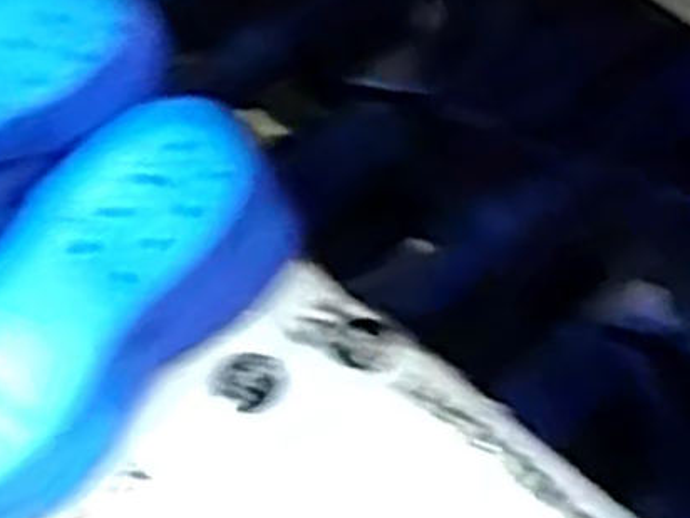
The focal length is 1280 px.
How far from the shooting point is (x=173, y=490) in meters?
0.60

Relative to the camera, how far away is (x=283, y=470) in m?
0.61

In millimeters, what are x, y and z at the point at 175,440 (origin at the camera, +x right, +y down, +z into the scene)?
(-82, 88, 618)

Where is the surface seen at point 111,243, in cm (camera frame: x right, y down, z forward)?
(-11.1, -0.7, 61.1)

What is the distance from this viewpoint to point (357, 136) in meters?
0.77

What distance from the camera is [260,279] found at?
0.65 meters

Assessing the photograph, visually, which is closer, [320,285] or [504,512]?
[504,512]

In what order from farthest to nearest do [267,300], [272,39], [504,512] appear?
[272,39] > [267,300] > [504,512]

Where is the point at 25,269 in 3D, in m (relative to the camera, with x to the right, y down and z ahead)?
(-0.150, 0.005, 0.604)

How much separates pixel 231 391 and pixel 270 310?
0.05 meters

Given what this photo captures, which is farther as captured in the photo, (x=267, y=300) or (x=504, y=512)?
(x=267, y=300)

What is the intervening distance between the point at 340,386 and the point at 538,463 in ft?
0.34

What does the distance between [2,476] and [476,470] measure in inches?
8.59

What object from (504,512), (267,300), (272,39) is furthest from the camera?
(272,39)

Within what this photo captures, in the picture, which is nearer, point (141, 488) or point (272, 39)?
point (141, 488)

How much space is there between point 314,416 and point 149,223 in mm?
122

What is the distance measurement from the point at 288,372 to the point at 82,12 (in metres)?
0.20

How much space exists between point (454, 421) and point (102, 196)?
200 mm

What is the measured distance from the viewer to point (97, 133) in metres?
0.62

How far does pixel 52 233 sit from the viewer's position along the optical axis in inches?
23.96

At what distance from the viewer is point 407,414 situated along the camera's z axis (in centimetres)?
62.2

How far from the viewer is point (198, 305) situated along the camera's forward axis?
2.041 ft

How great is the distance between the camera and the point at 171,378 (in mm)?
635
